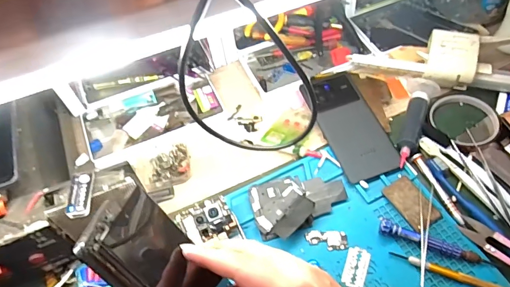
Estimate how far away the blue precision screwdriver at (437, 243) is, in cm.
40.3
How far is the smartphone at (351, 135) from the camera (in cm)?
49.7
